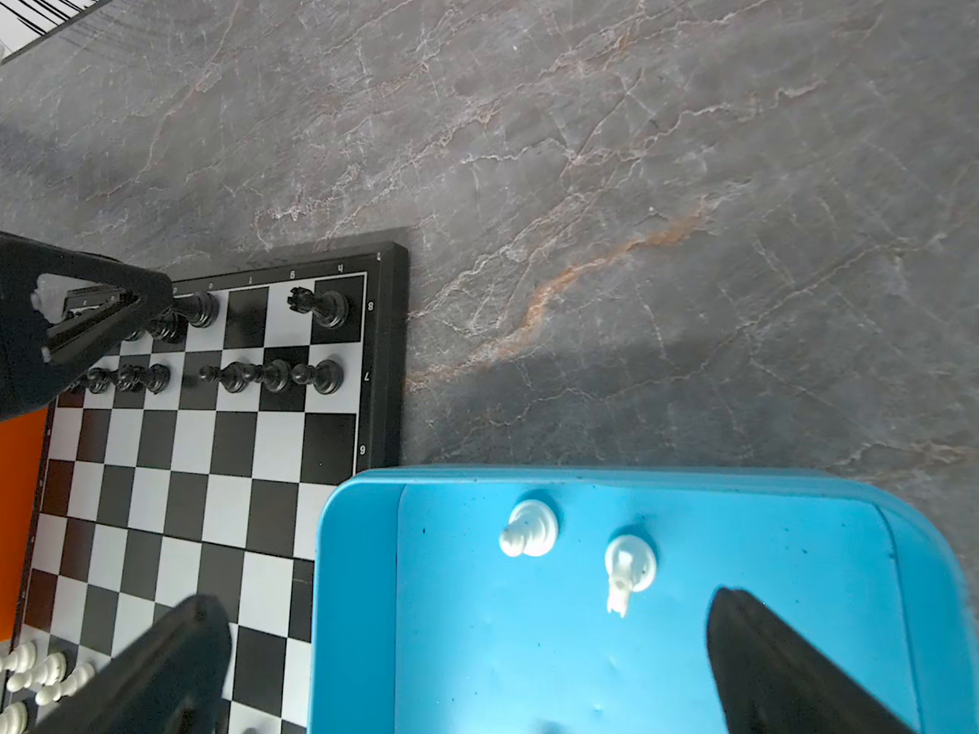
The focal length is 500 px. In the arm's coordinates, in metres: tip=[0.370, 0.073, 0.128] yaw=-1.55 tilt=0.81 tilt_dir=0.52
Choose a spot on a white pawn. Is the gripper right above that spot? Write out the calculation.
White pawn: at (19, 661)
Where the gripper would land: (593, 532)
Error right in the picture: about -0.345 m
Error up in the picture: about -0.086 m
Picture right, in the arm's axes = (cos(yaw), sin(yaw)) = (cos(-1.55), sin(-1.55)) = (0.021, -1.000)
Picture up, in the arm's axes = (-sin(yaw), cos(yaw)) = (1.000, 0.021)
Move = error right * picture right + error up * picture up = -0.345 * (0.021, -1.000) + (-0.086) * (1.000, 0.021) = (-0.093, 0.343) m
Goal = tip + move = (0.370, 0.073) + (-0.093, 0.343) = (0.277, 0.416) m
Distance to move = sqrt((-0.093)^2 + 0.343^2) = 0.355 m
Lined up (within 0.02 m)? 0.355 >= 0.02, so no
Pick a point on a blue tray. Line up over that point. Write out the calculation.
Blue tray: at (474, 652)
Where the gripper would land: (593, 532)
Error right in the picture: about -0.051 m
Error up in the picture: about -0.047 m
Picture right, in the arm's axes = (cos(yaw), sin(yaw)) = (cos(-1.55), sin(-1.55)) = (0.021, -1.000)
Picture up, in the arm's axes = (-sin(yaw), cos(yaw)) = (1.000, 0.021)
Move = error right * picture right + error up * picture up = -0.051 * (0.021, -1.000) + (-0.047) * (1.000, 0.021) = (-0.048, 0.050) m
Goal = tip + move = (0.370, 0.073) + (-0.048, 0.050) = (0.322, 0.123) m
Distance to move = sqrt((-0.048)^2 + 0.050^2) = 0.069 m
Lined up to begin with (within 0.02 m)? 0.069 >= 0.02, so no
